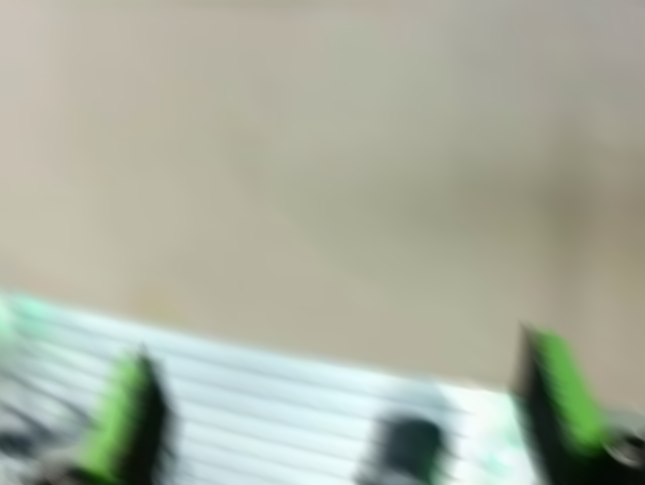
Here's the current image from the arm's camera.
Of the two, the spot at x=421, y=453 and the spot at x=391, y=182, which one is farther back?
The spot at x=421, y=453.

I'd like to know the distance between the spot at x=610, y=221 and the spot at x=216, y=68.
~30cm.

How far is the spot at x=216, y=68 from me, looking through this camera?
~46cm.

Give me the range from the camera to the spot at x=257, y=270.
~50cm.

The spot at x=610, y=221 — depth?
~41cm.

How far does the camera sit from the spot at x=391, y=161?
~44cm.

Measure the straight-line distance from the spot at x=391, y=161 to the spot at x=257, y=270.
~14cm.

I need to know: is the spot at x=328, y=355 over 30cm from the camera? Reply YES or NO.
YES.

